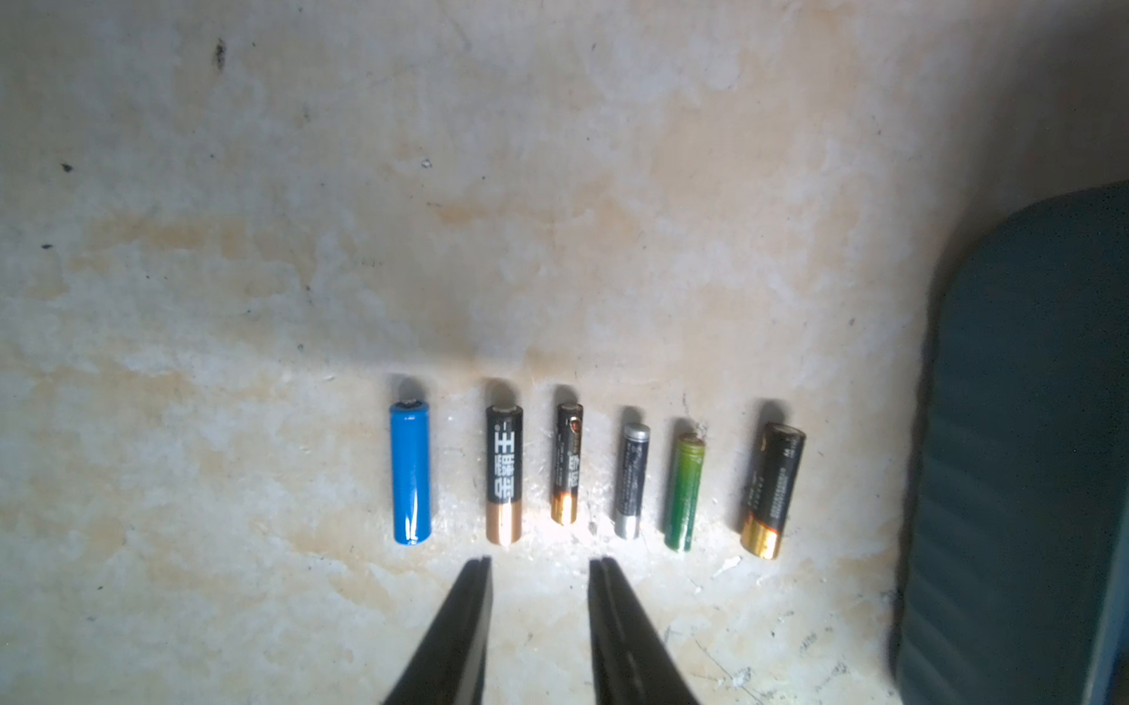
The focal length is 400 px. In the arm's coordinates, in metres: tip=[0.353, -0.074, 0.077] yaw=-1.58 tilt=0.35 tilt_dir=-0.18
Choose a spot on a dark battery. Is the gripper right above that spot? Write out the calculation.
Dark battery: pixel (570, 412)
Spot straight below the gripper: (542, 468)
Offset right in the image ~ 0.010 m
Offset up in the image ~ 0.024 m
Image right, in the arm's axes = (cos(yaw), sin(yaw)) = (cos(-1.58), sin(-1.58)) = (-0.009, -1.000)
Image up, in the arm's axes = (-sin(yaw), cos(yaw)) = (1.000, -0.009)
Move = offset right * image right + offset up * image up = 0.010 * (-0.009, -1.000) + 0.024 * (1.000, -0.009) = (0.024, -0.010) m
Target = tip + move = (0.353, -0.074) + (0.024, -0.010) = (0.377, -0.084) m
Distance to move = sqrt(0.024**2 + (-0.010)**2) = 0.026 m
Lined up (within 0.02 m)? 0.026 >= 0.02, so no
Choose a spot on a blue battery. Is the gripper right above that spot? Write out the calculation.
Blue battery: pixel (409, 412)
Spot straight below the gripper: (542, 468)
Offset right in the image ~ -0.046 m
Offset up in the image ~ 0.026 m
Image right, in the arm's axes = (cos(yaw), sin(yaw)) = (cos(-1.58), sin(-1.58)) = (-0.009, -1.000)
Image up, in the arm's axes = (-sin(yaw), cos(yaw)) = (1.000, -0.009)
Move = offset right * image right + offset up * image up = -0.046 * (-0.009, -1.000) + 0.026 * (1.000, -0.009) = (0.026, 0.046) m
Target = tip + move = (0.353, -0.074) + (0.026, 0.046) = (0.379, -0.028) m
Distance to move = sqrt(0.026**2 + 0.046**2) = 0.053 m
Lined up (within 0.02 m)? 0.053 >= 0.02, so no
